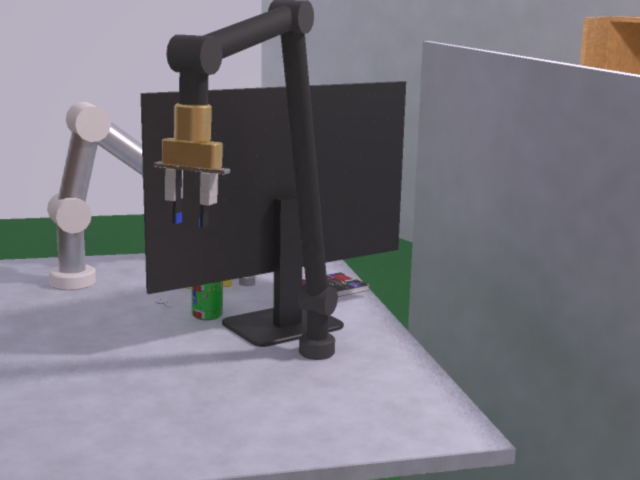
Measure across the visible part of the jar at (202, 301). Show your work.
True size ≈ 6.5 cm
Edges: (191, 301), (222, 301)
Size in the image = 222 − 191 = 31 px
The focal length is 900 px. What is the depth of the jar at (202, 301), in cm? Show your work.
Distance from the camera = focal length × true size ÷ size in the image = 900 × 6.5 ÷ 31 = 188.7 cm
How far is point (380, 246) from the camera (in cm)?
200.7
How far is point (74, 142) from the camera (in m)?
2.050
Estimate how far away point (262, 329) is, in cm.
185.7
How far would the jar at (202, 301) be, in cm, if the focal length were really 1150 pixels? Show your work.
Distance from the camera = focal length × true size ÷ size in the image = 1150 × 6.5 ÷ 31 = 241.1 cm
